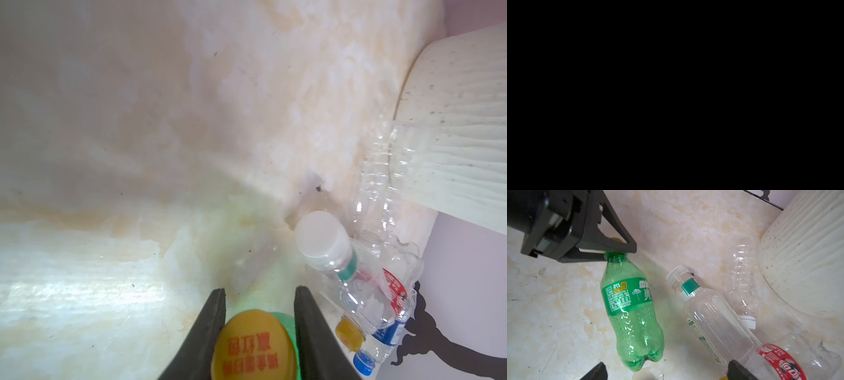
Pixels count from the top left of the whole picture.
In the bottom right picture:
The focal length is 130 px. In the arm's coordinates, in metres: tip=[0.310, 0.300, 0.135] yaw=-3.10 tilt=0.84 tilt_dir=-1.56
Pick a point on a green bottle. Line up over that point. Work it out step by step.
Green bottle: pixel (632, 316)
Going straight down, the gripper lands at: (663, 357)
Gap right in the picture: about -0.034 m
Gap up in the picture: about 0.043 m
Picture right, in the arm's axes = (cos(yaw), sin(yaw)) = (cos(-3.10), sin(-3.10)) = (-0.999, -0.042)
Picture up, in the arm's axes = (-sin(yaw), cos(yaw)) = (0.042, -0.999)
Move = gap right * picture right + gap up * picture up = -0.034 * (-0.999, -0.042) + 0.043 * (0.042, -0.999) = (0.036, -0.042) m
Goal = tip + move = (0.310, 0.300) + (0.036, -0.042) = (0.346, 0.258) m
Length of the move = sqrt(0.036^2 + (-0.042)^2) = 0.055 m
Lined up before moving (within 0.02 m)? 0.055 >= 0.02, so no
